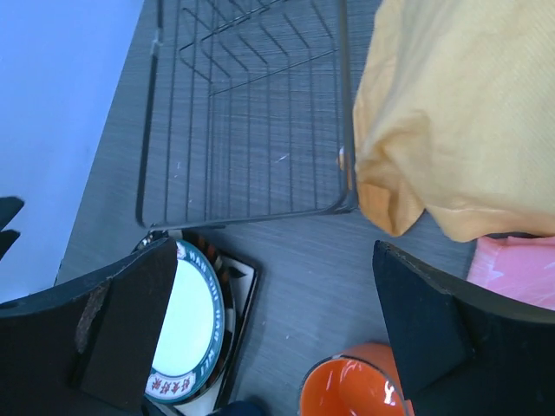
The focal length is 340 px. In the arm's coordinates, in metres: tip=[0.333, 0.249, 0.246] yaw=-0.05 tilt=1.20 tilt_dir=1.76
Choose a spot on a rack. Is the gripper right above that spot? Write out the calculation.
Rack: at (249, 121)
Going straight down, the gripper lands at: (394, 276)
Gap right in the image ≈ -0.176 m
Gap up in the image ≈ 0.216 m
Image right, in the arm's axes = (cos(yaw), sin(yaw)) = (cos(-0.05), sin(-0.05)) = (0.999, -0.050)
Image up, in the arm's axes = (-sin(yaw), cos(yaw)) = (0.050, 0.999)
Move = gap right × image right + gap up × image up = -0.176 × (0.999, -0.050) + 0.216 × (0.050, 0.999) = (-0.165, 0.225) m
New position = tip + move = (0.333, 0.249) + (-0.165, 0.225) = (0.168, 0.474) m
Distance to move = √((-0.165)² + 0.225²) = 0.279 m
Lined up (within 0.02 m)? 0.279 ≥ 0.02, so no
